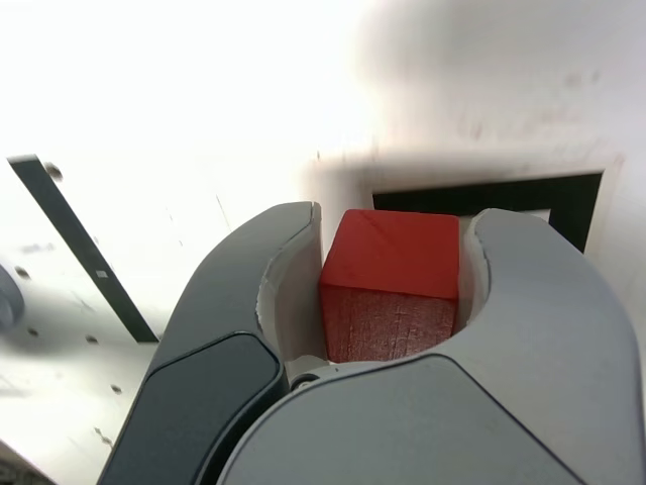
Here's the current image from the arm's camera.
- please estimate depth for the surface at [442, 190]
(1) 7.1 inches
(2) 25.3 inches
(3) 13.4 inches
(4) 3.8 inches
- 1
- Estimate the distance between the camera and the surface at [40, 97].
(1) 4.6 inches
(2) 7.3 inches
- 2
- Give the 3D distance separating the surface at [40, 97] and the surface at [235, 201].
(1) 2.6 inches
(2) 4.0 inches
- 2
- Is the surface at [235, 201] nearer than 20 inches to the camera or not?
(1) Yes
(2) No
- 1
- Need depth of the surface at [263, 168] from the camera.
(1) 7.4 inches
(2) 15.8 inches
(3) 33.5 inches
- 1
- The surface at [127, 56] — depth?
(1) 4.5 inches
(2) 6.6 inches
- 2
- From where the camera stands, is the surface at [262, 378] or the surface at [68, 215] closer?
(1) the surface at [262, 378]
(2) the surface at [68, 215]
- 1
